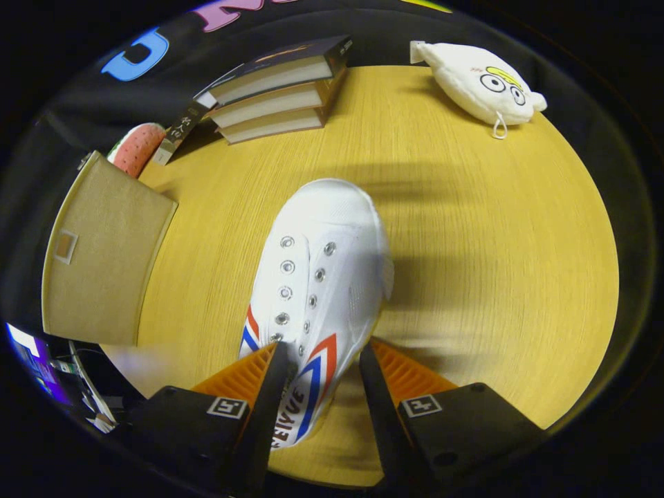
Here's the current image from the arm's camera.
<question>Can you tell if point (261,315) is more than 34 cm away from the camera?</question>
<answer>No</answer>
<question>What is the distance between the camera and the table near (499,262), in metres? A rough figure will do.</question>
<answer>Approx. 0.15 m</answer>
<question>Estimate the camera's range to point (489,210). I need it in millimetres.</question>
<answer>Approx. 164 mm</answer>
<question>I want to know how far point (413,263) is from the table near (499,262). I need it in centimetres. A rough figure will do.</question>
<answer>Approx. 8 cm</answer>
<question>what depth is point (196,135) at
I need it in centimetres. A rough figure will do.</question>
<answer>Approx. 39 cm</answer>
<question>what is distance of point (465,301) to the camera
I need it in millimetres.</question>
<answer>Approx. 146 mm</answer>
